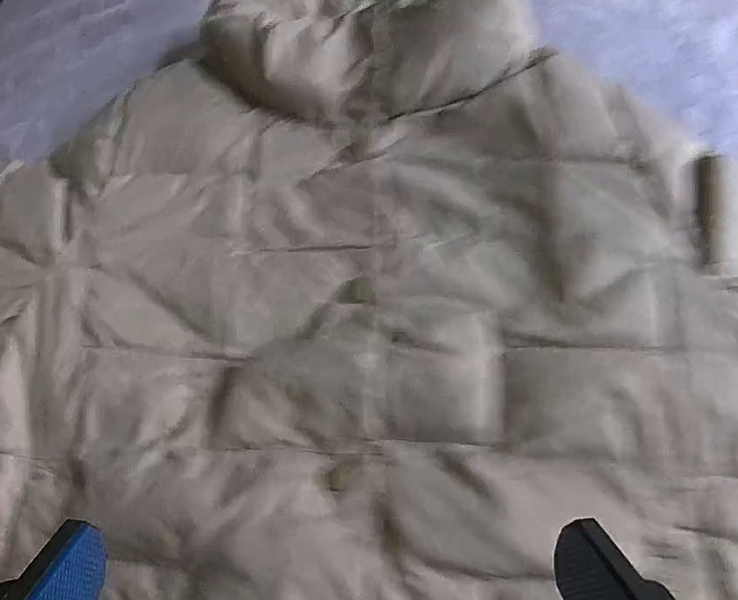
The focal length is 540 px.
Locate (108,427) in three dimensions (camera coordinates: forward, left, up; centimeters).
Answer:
(28.1, 15.0, -7.0)

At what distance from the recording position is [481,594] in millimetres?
225

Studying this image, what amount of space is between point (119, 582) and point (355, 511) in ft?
0.437

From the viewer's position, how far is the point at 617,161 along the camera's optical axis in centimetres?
31.9

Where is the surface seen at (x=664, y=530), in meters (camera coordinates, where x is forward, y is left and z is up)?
(0.235, -0.158, -0.114)

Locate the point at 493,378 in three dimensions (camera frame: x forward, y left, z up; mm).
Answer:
(281, -66, -40)

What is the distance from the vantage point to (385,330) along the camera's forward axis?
298mm

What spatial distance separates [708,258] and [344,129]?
258 millimetres

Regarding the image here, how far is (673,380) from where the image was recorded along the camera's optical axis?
0.887 feet

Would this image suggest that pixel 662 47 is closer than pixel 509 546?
No

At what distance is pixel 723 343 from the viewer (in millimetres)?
281

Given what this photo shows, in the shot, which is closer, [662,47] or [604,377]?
[604,377]

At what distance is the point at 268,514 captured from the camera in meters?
0.244

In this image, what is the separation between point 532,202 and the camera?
31.8 cm

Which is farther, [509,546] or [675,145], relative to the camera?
[675,145]

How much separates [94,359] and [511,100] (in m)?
0.325

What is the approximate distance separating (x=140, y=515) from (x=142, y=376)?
0.276ft

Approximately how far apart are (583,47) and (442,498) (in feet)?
1.352

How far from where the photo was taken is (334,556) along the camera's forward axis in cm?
23.5

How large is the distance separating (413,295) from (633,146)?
0.185m

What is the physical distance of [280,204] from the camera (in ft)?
1.097
